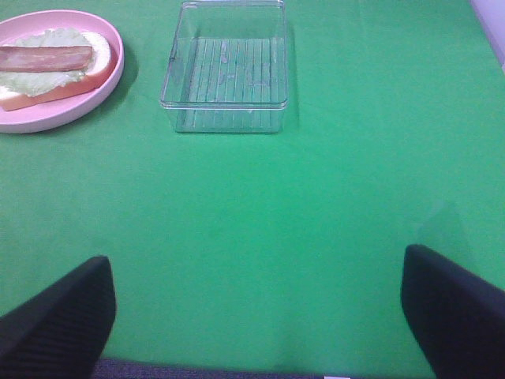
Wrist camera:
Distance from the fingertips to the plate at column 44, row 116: 38.8 cm.
